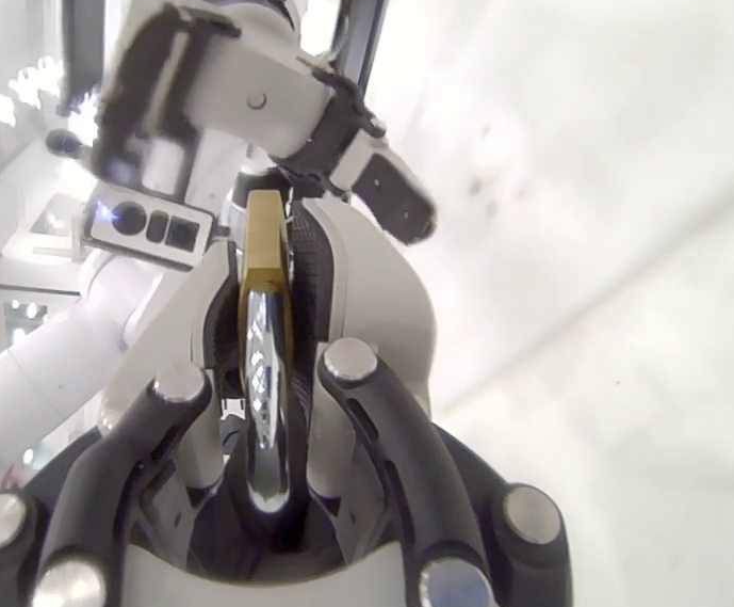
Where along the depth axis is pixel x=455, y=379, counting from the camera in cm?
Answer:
34.8cm
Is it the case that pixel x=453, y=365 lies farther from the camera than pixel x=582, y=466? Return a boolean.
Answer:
True
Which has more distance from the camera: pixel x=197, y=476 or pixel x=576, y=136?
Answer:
Pixel x=576, y=136
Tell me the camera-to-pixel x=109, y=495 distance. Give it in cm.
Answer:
6.8cm
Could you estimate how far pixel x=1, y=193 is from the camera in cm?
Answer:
465.8cm
